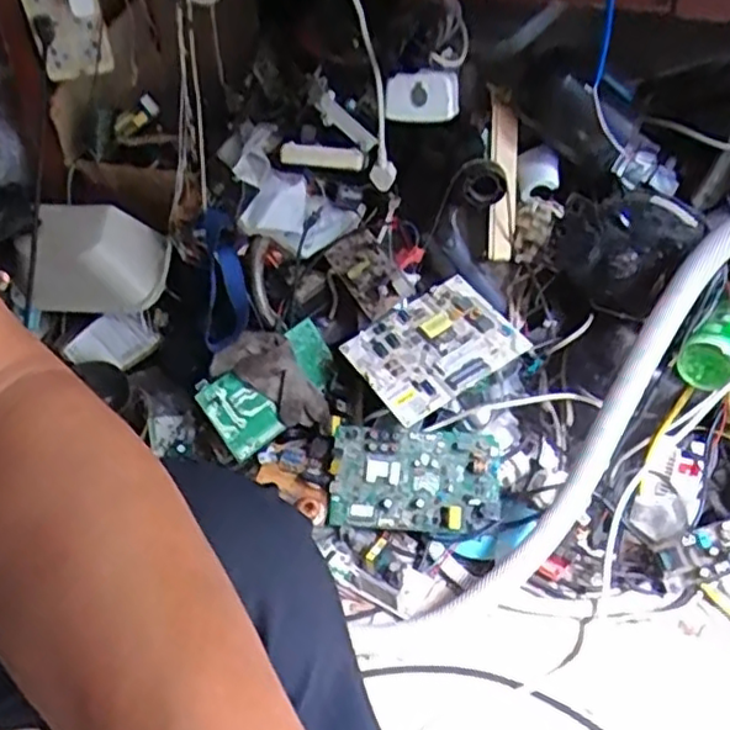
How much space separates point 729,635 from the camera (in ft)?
2.817

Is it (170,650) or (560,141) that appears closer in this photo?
(170,650)

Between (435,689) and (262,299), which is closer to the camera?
(435,689)

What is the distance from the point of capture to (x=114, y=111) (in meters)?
1.040

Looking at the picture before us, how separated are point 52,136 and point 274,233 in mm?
319

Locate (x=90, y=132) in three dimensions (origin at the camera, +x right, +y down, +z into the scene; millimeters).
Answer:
(-373, -316, 1007)

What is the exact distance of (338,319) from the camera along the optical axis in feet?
3.576

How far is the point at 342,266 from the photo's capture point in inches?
40.63

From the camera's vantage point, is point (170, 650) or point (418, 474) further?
point (418, 474)

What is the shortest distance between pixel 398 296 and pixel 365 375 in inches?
4.68

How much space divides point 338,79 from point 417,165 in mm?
166

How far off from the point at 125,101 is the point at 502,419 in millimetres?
687

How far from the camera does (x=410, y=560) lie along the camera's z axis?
36.51 inches

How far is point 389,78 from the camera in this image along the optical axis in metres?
0.894

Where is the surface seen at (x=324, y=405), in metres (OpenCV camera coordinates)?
(-0.053, 0.053, 0.987)

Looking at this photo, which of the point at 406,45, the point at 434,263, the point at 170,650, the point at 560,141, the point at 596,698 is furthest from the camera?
the point at 434,263

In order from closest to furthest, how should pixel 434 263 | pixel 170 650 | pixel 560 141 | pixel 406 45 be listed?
pixel 170 650 < pixel 406 45 < pixel 560 141 < pixel 434 263

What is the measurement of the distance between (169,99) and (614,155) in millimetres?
678

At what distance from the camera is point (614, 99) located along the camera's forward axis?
97.9cm

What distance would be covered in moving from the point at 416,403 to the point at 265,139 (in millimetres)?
396

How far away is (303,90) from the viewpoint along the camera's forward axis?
987mm

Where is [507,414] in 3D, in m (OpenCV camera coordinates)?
(0.189, 0.066, 0.983)

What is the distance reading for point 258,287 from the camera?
3.210 ft
